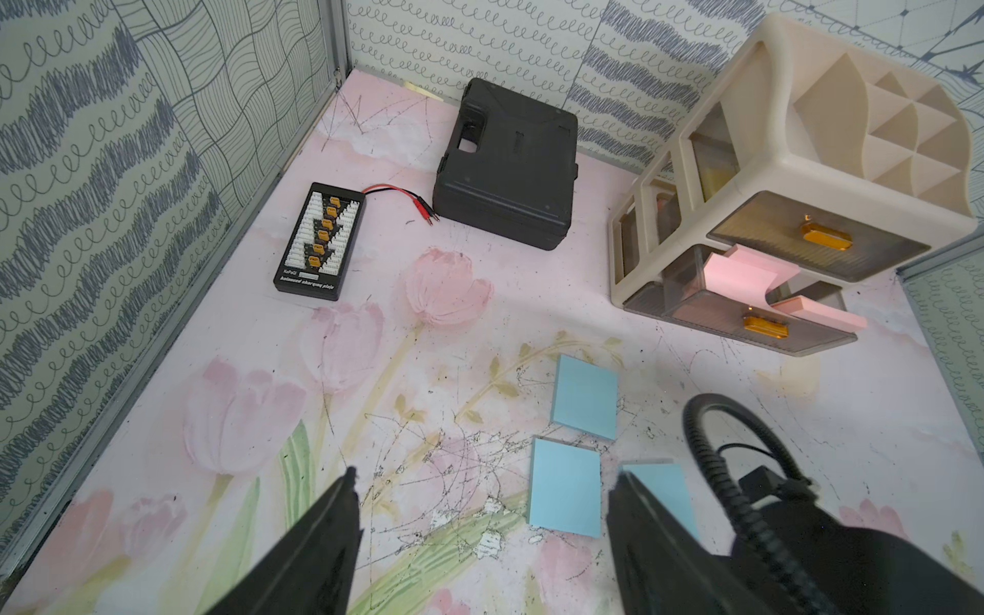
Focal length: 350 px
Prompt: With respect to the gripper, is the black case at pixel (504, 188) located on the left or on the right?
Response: right

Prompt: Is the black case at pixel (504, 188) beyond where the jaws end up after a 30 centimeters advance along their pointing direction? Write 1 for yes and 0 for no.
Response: 1

